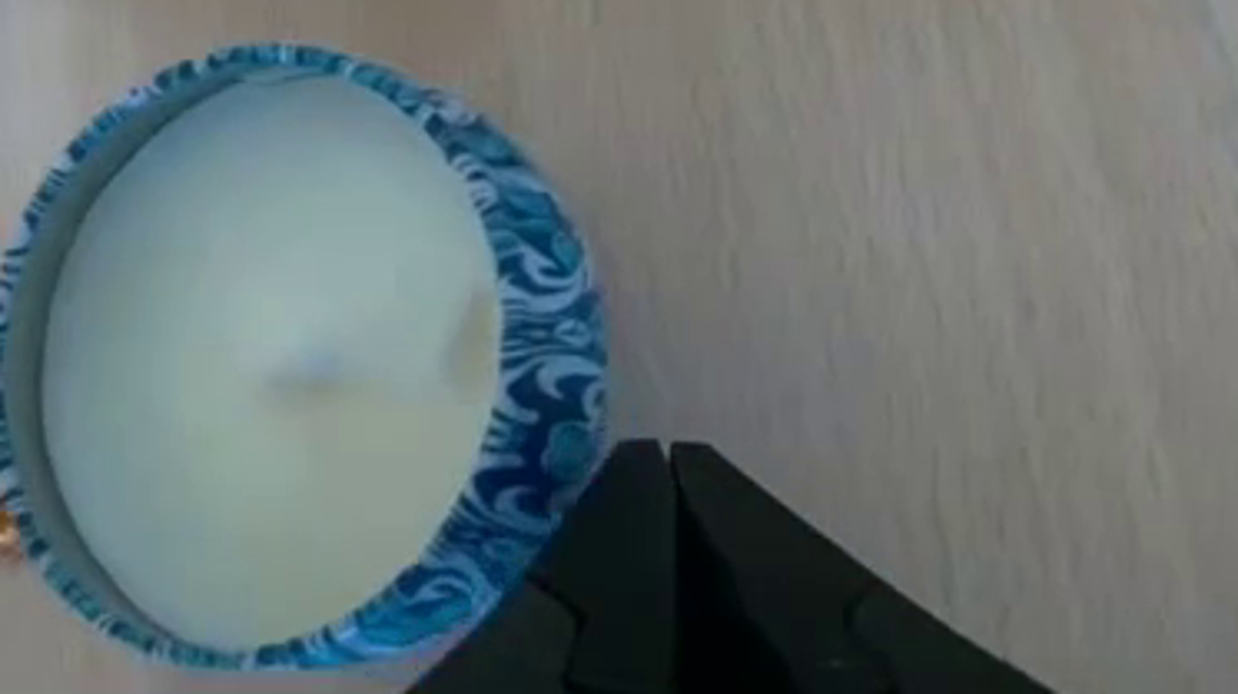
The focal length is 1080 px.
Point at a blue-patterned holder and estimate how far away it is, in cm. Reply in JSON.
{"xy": [545, 439], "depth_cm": 9.6}
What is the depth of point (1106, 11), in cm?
11.5
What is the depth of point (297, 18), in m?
0.144
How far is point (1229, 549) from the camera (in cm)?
10.3
